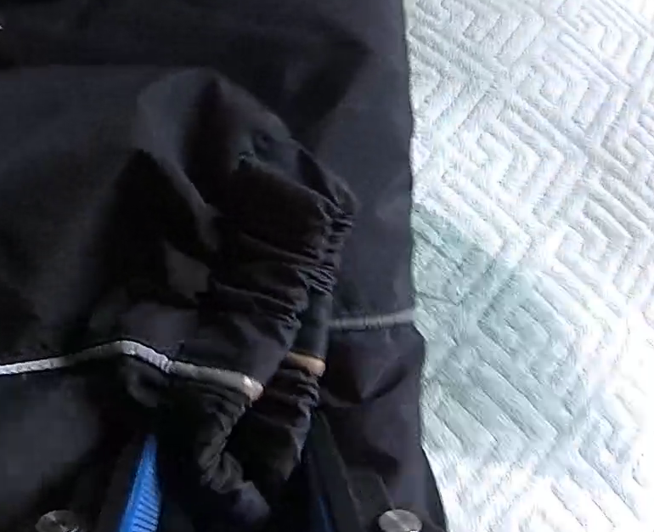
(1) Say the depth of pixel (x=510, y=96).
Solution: The camera is 10.4 inches from pixel (x=510, y=96).
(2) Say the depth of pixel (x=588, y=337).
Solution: The camera is 9.0 inches from pixel (x=588, y=337).
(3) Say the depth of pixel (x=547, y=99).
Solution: The camera is 10.4 inches from pixel (x=547, y=99).
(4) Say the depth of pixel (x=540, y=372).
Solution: The camera is 8.8 inches from pixel (x=540, y=372).
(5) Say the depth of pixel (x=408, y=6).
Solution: The camera is 10.9 inches from pixel (x=408, y=6).
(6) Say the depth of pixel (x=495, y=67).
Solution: The camera is 10.5 inches from pixel (x=495, y=67).
